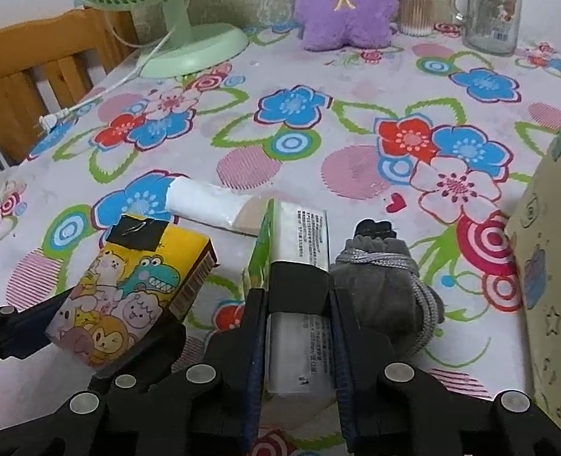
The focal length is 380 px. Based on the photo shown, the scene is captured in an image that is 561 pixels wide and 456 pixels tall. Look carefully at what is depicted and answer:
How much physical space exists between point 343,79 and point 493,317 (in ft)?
0.987

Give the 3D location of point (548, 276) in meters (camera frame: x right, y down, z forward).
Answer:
(0.124, 0.025, 0.144)

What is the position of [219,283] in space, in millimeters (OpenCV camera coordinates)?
(-37, 34, 228)

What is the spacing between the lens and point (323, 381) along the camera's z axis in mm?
101

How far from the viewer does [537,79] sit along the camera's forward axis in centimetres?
35.9

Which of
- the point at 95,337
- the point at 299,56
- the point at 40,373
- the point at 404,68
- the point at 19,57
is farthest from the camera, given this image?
the point at 19,57

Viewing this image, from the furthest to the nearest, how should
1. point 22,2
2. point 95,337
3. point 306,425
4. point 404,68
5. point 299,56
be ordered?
point 22,2 → point 299,56 → point 404,68 → point 306,425 → point 95,337

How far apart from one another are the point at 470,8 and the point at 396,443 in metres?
0.514

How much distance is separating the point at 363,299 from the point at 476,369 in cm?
7.2

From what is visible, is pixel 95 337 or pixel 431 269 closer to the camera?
pixel 95 337

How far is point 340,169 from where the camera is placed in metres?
0.286

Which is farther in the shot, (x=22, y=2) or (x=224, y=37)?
(x=22, y=2)

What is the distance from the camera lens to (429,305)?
0.172 metres

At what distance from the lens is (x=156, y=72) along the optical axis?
1.534 ft

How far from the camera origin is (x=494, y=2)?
0.361 metres

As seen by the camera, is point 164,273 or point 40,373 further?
point 40,373

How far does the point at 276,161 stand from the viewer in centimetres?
30.2

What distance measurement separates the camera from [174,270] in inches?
5.86

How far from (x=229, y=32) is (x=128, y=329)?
0.484m

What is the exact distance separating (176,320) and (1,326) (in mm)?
77

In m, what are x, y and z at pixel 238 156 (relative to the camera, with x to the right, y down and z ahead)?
(-0.036, -0.059, 0.313)

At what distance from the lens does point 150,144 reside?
351 mm

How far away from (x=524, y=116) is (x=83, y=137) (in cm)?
47.3
